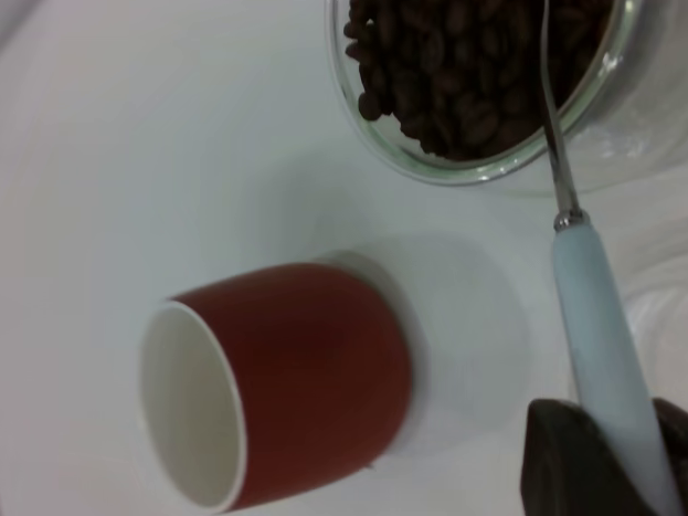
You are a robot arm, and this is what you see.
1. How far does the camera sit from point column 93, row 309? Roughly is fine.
52 centimeters
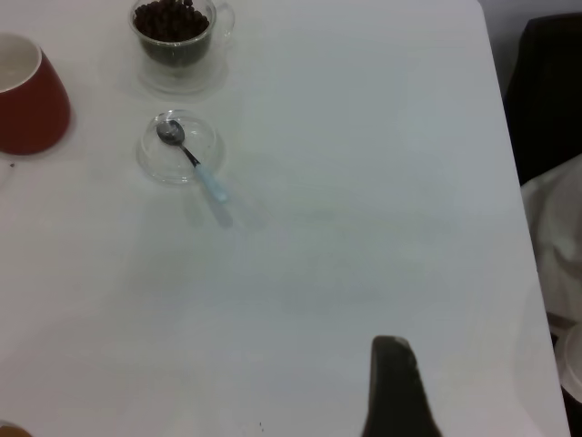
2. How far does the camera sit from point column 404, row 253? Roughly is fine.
53 centimeters
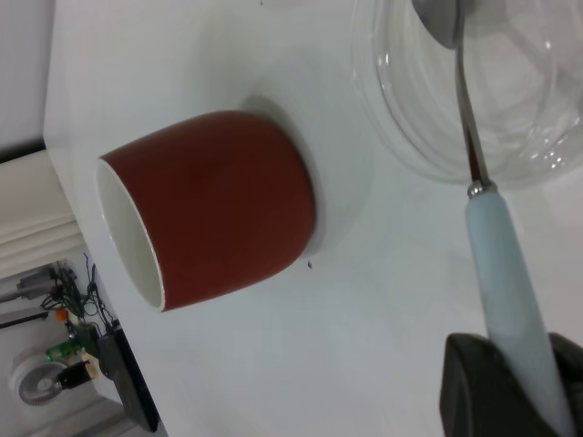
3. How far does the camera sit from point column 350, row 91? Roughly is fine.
23 centimeters
